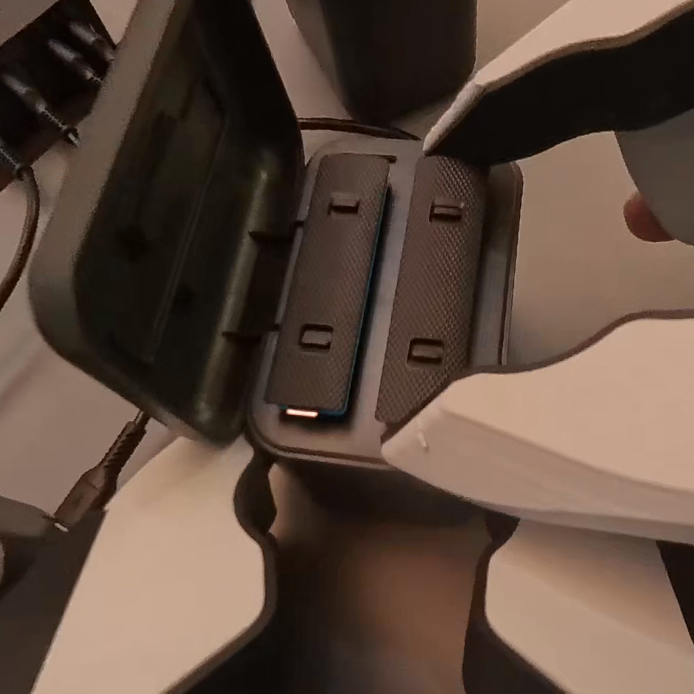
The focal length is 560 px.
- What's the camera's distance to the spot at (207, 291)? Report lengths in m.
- Close to 0.113 m.
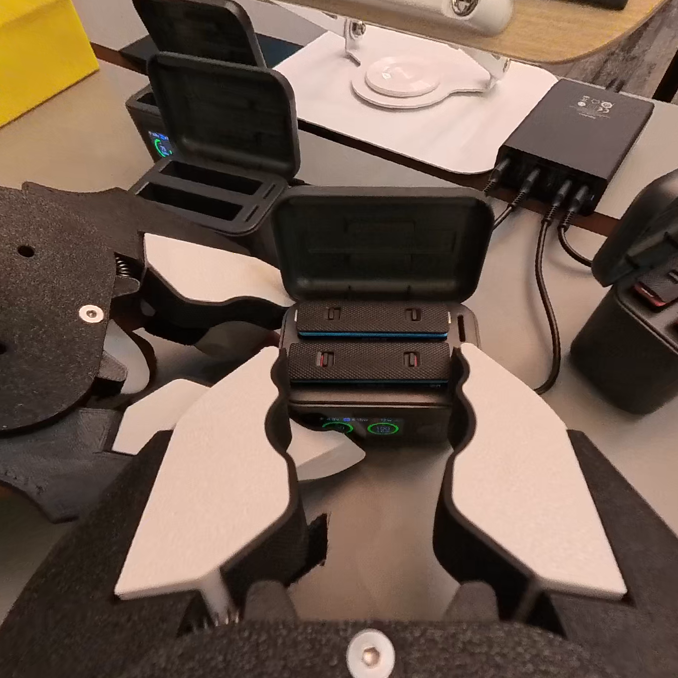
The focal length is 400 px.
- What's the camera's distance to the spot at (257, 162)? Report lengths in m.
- Close to 0.229 m.
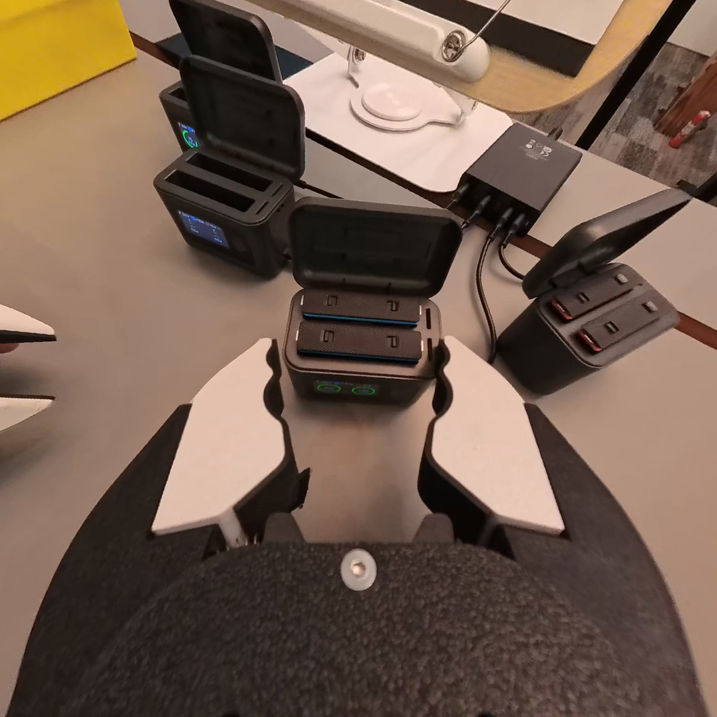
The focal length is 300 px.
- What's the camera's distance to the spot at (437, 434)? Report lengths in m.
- Close to 0.079 m.
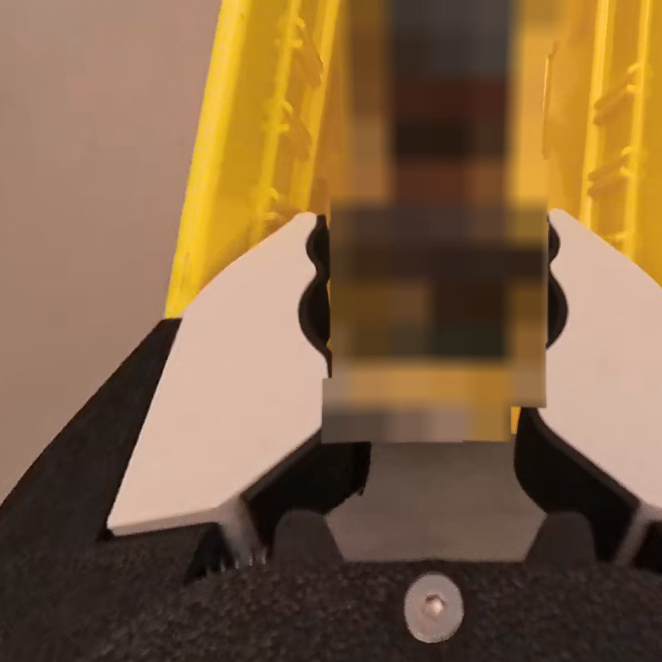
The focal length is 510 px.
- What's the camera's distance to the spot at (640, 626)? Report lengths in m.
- Close to 0.048 m.
